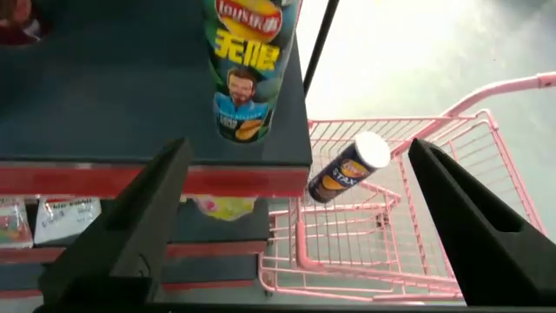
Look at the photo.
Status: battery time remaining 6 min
Answer this for the image: point 496,244 closer to the camera than the spot at 348,169? Yes or no? yes
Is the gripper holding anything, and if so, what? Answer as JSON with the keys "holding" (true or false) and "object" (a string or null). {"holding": false, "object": null}
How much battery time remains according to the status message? 6 min
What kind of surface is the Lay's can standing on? A dark shelf with a red edge
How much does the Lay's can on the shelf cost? I can't tell the price of the can from this photo.
From where this photo was taken, how far away is point 95,115? No need to be exact. 31 centimeters
Does point 458,93 or point 22,30 sit farther from the camera? point 458,93
distance from camera to point 30,123? No need to be exact. 30 centimeters
